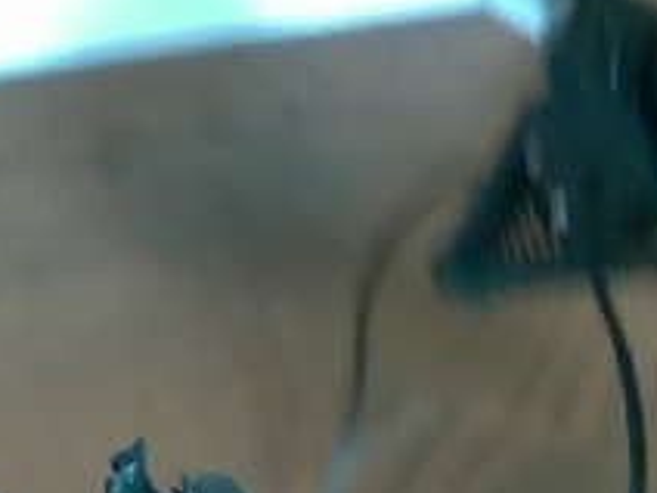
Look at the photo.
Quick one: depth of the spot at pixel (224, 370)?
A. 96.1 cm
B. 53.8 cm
B
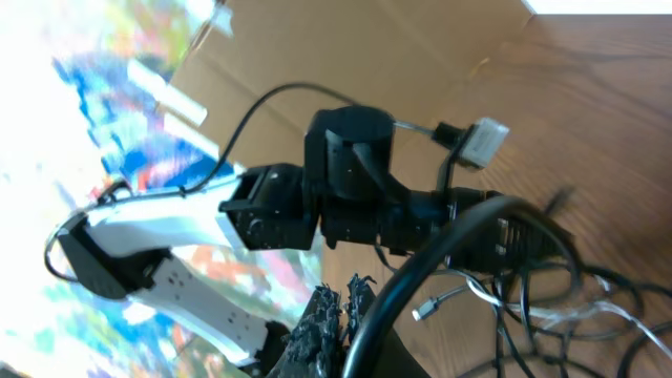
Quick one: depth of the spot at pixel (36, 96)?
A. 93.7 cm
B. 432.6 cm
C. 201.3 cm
A
